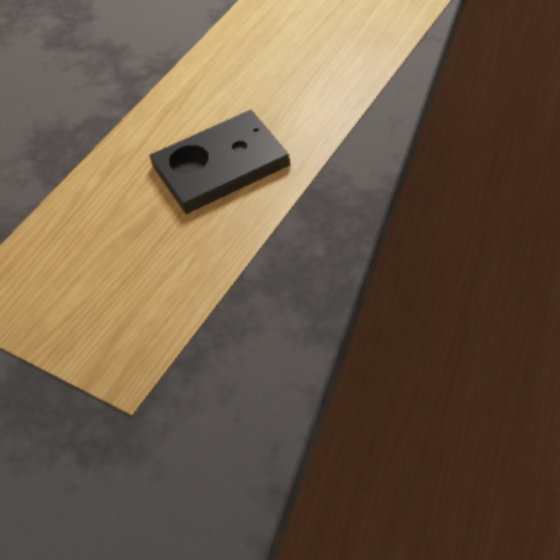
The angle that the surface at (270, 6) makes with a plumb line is 90°.
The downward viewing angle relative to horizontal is 51°.
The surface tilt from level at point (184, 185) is 1°.
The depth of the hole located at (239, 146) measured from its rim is 0.5 centimetres.
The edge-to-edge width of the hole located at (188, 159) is 3.6 centimetres.
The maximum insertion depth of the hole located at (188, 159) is 1.3 centimetres.
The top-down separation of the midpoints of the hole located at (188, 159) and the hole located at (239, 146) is 4.6 centimetres.
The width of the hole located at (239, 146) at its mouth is 1.4 centimetres.
